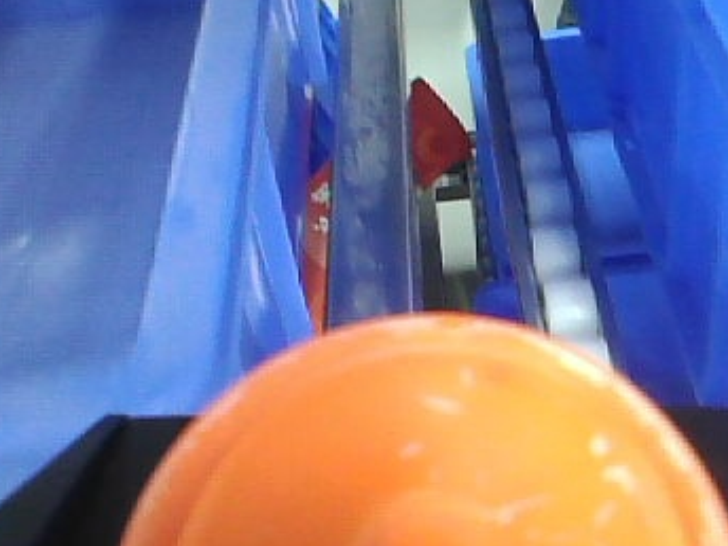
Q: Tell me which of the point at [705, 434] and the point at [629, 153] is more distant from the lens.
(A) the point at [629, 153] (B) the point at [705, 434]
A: (A)
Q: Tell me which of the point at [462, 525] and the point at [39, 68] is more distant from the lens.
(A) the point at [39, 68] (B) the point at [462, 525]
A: (A)
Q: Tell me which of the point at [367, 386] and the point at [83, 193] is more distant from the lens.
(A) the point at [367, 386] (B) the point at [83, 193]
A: (B)
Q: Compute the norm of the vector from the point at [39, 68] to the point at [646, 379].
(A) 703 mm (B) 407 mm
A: (B)
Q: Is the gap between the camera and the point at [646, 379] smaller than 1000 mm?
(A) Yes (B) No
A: (A)
